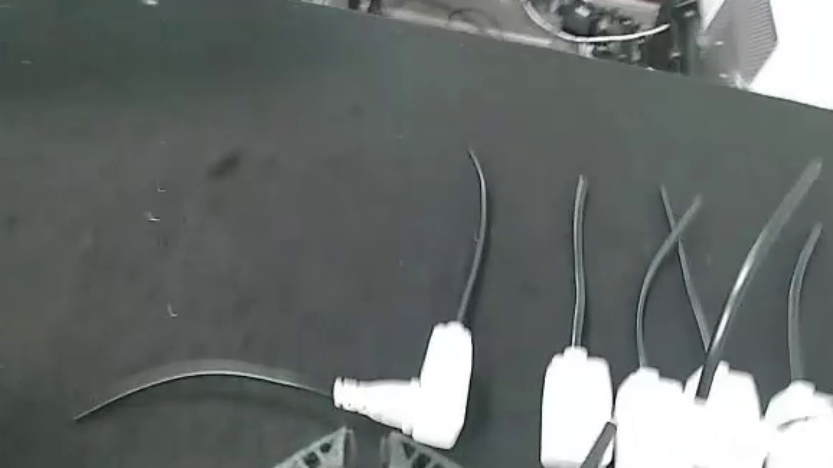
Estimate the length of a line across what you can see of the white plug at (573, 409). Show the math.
Real size ≈ 3.1 cm
Opposite edges: (542, 408), (611, 411)
Size in the image = √((611 - 542)² + (411 - 408)²) = 69 px
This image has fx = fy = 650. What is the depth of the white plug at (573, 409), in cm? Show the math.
Distance = focal length × real size / size in the image = 650 × 3.1 / 69 = 29.2 cm
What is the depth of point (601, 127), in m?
0.398
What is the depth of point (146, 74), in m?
0.389
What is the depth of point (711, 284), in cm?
35.8
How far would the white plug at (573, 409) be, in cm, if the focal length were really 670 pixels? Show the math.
Distance = focal length × real size / size in the image = 670 × 3.1 / 69 = 30.1 cm
